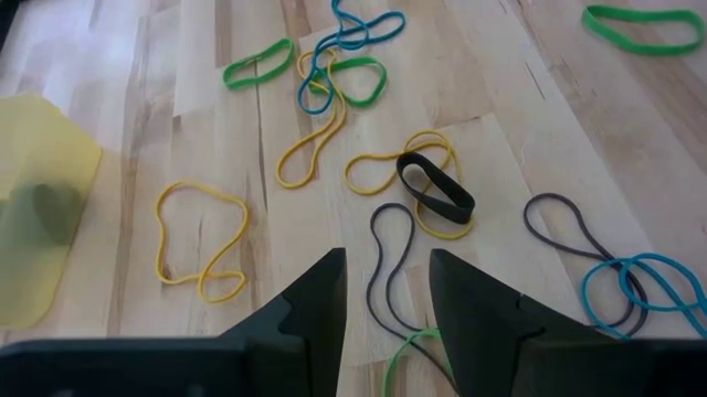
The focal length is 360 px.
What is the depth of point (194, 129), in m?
0.316
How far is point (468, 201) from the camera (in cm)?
21.0
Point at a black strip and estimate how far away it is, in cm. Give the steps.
Pixel: (455, 213)
Edges: (397, 158), (470, 218)
Span in pixels = √((470 - 397)² + (218 - 158)²) = 94 px
Physical span ≈ 6.0 cm
Depth = focal length · physical span / span in pixels = 360 · 6.0 / 94 = 23.0 cm
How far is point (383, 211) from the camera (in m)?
0.239
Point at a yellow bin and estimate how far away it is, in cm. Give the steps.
Pixel: (50, 153)
Edges: (50, 103), (50, 306)
Span in pixels = 306 - 103 = 203 px
Physical span ≈ 16.4 cm
Depth = focal length · physical span / span in pixels = 360 · 16.4 / 203 = 29.1 cm
